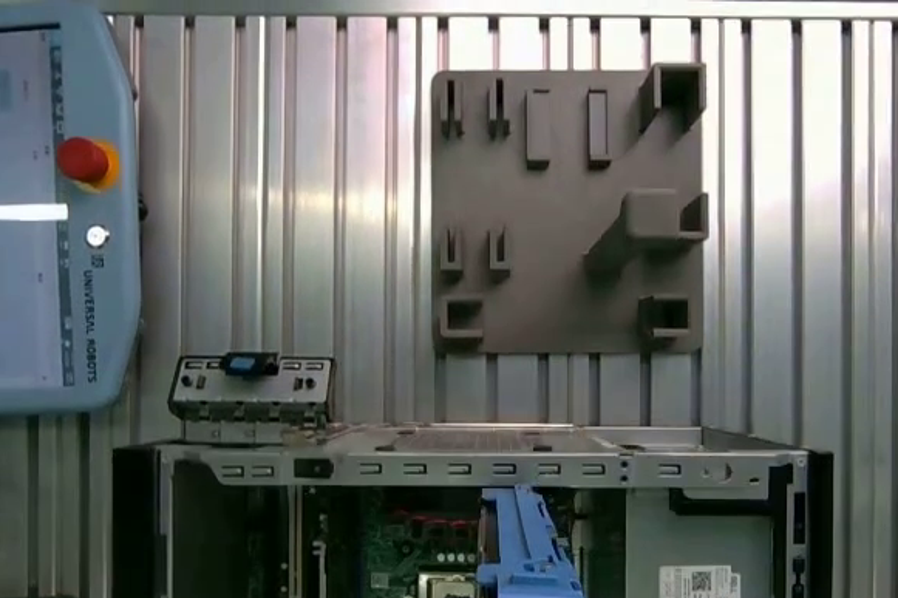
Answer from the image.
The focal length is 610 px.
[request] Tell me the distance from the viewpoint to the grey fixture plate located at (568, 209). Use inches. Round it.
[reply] 18
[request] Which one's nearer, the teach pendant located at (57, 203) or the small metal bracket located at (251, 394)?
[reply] small metal bracket
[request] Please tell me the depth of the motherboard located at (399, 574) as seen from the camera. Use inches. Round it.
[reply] 18
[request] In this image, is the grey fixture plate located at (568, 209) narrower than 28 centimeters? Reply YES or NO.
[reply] YES.
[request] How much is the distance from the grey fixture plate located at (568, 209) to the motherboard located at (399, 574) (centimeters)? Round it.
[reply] 30
